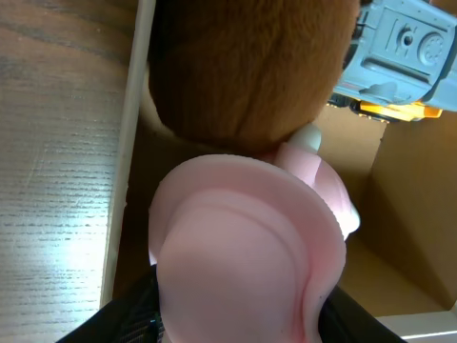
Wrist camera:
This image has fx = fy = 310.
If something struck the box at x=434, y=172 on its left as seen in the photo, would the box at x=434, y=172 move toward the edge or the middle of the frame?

the edge

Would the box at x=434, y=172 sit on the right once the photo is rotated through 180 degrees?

no

